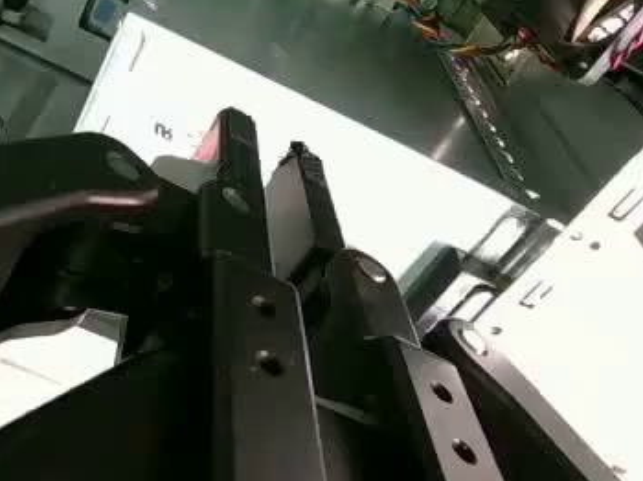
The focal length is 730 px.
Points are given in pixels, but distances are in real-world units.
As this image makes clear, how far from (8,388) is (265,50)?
1.237ft

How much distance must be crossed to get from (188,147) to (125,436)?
147mm

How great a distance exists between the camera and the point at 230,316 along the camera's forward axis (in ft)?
0.286

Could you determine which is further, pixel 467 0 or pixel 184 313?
pixel 467 0

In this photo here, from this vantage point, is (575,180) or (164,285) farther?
(575,180)

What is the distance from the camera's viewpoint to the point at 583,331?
48.4 cm

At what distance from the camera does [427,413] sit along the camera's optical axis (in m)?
0.092

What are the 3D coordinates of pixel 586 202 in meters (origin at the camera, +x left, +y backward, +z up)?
(-0.073, -0.215, 0.011)

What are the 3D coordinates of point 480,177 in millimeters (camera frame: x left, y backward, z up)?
(-48, -232, 20)

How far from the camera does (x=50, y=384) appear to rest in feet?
1.607

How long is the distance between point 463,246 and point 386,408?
147mm

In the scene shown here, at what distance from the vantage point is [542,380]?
0.509 m

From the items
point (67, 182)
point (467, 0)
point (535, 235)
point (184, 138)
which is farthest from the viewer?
point (467, 0)

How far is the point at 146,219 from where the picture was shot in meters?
0.108

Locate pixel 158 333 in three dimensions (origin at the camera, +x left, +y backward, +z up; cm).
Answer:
(2.4, -10.5, -1.4)

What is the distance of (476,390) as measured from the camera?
11.7cm

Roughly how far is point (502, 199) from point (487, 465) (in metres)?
0.150

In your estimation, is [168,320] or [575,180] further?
[575,180]

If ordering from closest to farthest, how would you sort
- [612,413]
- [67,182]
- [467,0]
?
1. [67,182]
2. [467,0]
3. [612,413]

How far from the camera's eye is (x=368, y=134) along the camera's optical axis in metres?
0.214

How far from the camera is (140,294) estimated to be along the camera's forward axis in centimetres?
11.1
